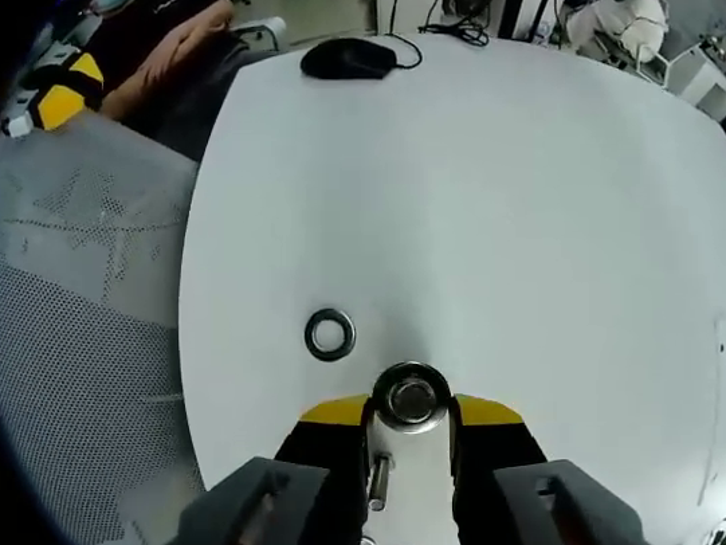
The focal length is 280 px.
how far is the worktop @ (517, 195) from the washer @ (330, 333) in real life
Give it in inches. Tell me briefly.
Around 7 in.

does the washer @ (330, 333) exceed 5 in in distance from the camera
Yes

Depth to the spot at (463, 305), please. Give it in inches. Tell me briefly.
Maybe 7 in.

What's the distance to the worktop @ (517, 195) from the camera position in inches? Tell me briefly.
That's 8 in.

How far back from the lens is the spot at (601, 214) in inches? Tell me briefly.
Around 7 in.

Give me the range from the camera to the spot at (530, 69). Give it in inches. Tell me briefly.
About 10 in from the camera.

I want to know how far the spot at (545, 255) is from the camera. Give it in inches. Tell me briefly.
Estimated at 7 in.

